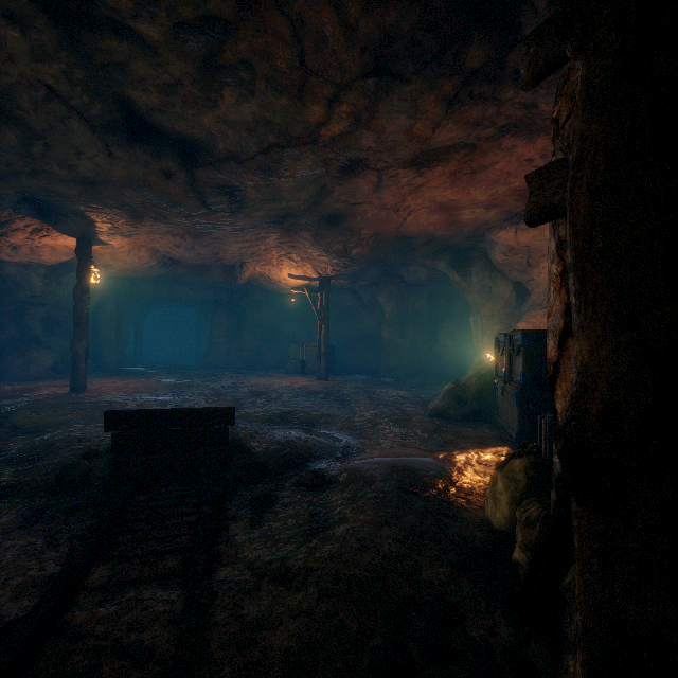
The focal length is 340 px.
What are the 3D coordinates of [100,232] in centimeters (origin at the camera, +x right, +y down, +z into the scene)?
(-720, -321, 1021)

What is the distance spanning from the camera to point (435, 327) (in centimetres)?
1858

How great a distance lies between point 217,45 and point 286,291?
1436 centimetres

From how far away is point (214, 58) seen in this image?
4.14 metres

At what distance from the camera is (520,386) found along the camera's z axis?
5113 millimetres

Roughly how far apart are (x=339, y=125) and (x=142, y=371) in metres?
16.8

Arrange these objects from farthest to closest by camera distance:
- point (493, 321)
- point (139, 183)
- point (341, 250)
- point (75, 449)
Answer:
point (493, 321), point (341, 250), point (139, 183), point (75, 449)

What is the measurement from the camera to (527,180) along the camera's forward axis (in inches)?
64.7

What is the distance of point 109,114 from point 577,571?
7159mm

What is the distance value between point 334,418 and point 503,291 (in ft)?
26.7

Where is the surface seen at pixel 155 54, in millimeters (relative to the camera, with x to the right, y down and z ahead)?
(-2241, -3468, 4133)

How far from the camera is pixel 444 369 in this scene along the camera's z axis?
1814 cm

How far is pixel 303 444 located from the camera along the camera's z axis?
481cm

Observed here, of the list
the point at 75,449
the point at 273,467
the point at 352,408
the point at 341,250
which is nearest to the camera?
the point at 273,467

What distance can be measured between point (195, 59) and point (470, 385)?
23.6ft

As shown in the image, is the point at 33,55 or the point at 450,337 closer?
the point at 33,55

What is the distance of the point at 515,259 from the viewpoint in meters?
10.3

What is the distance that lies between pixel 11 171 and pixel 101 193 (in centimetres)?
136

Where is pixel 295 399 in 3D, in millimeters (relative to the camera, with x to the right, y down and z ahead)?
(-1239, 1717, 9555)

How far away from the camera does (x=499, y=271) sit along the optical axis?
11641 millimetres

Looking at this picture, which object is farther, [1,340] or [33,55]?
[1,340]

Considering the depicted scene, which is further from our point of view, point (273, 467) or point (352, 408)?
point (352, 408)

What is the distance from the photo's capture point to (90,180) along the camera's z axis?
658cm
